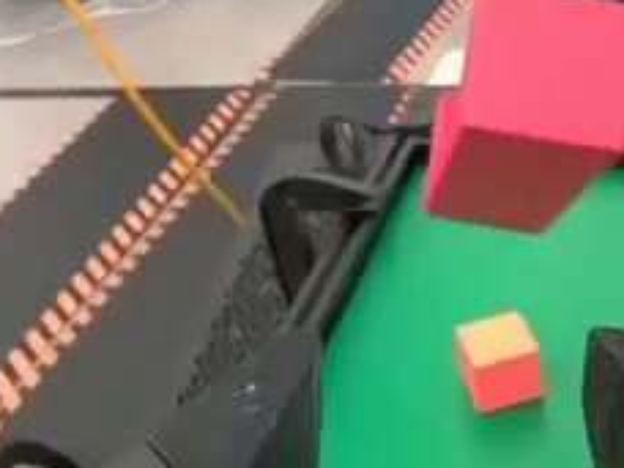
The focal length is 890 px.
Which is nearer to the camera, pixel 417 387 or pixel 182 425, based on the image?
pixel 182 425

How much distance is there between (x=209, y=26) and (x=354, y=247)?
2.920m

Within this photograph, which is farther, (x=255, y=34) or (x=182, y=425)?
(x=255, y=34)

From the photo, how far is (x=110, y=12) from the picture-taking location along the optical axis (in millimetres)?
3633

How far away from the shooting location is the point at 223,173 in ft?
7.750

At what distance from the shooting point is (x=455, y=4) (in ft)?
9.740

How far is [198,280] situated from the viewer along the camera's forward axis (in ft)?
6.474

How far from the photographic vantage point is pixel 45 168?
260.0 cm

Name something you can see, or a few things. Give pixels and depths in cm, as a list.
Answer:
- small red cube [499,359]: 38.3 cm
- pink block [532,105]: 15.4 cm

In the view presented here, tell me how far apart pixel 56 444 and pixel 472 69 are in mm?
1620

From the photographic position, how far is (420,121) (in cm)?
59.0

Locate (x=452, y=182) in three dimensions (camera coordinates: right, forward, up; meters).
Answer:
(0.029, 0.179, 0.011)

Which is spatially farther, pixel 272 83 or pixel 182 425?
pixel 272 83

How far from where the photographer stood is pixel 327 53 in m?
2.858

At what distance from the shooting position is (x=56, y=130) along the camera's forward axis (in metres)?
2.805

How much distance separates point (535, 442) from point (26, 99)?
293.8cm

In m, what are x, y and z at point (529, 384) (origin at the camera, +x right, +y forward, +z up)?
(0.098, 0.391, -0.067)

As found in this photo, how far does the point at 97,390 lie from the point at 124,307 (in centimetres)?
24.9
